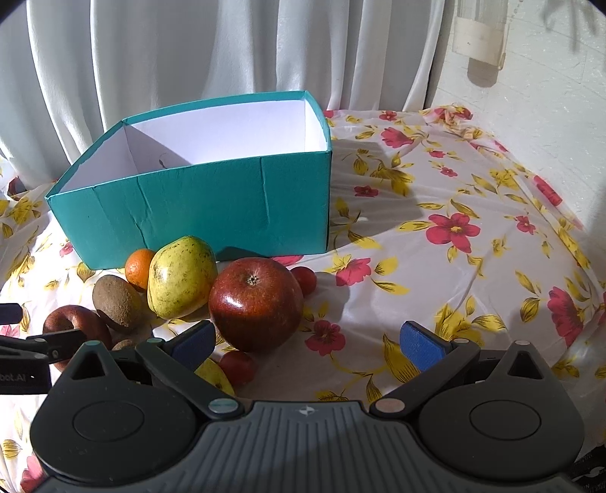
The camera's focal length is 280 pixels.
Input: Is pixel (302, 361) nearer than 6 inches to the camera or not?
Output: Nope.
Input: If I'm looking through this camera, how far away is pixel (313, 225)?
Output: 10.0 inches.
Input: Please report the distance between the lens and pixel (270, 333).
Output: 7.3 inches.
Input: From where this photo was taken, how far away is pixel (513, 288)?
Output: 9.7 inches.
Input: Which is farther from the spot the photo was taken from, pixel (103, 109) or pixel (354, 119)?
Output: Pixel (354, 119).
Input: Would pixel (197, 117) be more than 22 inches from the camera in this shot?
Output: Nope.
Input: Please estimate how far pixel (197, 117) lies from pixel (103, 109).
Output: 8.8 inches.
